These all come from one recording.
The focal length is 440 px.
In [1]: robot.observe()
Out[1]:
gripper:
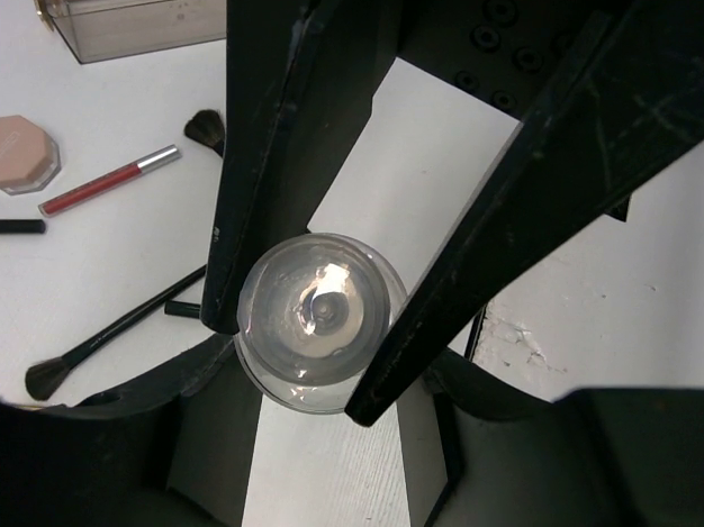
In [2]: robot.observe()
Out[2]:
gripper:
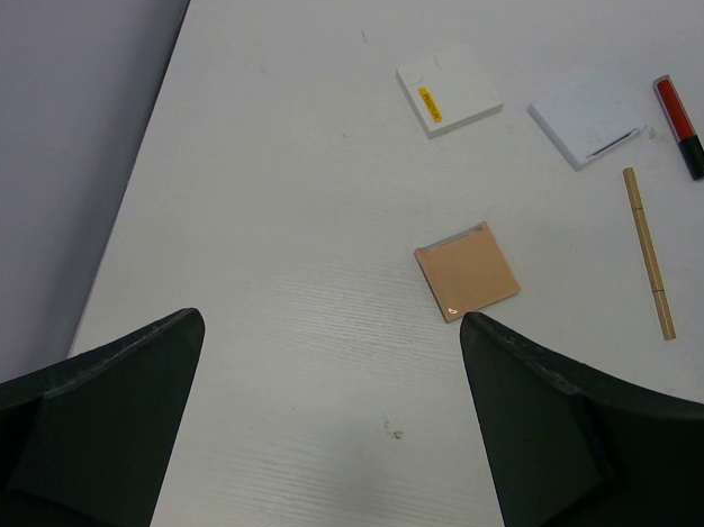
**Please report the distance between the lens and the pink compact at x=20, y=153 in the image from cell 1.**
Around 37.7 cm.

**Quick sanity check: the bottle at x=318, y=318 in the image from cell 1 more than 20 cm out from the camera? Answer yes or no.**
No.

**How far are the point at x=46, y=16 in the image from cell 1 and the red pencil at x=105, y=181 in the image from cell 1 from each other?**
Around 15.6 cm.

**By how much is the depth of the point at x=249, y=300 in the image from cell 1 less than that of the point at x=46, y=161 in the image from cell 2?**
27.6 cm.

